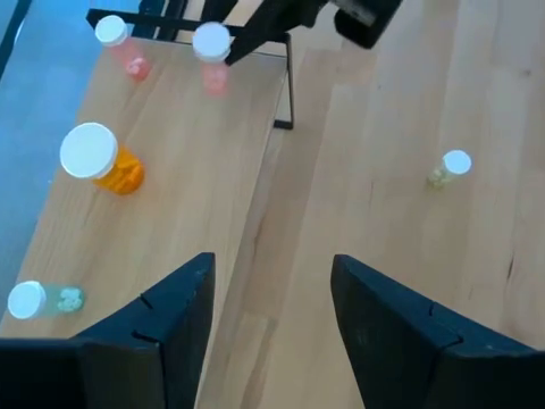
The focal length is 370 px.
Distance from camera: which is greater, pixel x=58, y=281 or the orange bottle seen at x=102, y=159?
Pixel x=58, y=281

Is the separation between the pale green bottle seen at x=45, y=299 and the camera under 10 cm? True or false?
False

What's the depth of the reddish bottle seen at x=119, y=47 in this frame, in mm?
319 mm

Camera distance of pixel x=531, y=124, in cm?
48.2 cm

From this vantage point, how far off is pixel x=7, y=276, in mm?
1222 mm

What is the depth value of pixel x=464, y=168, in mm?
407 mm

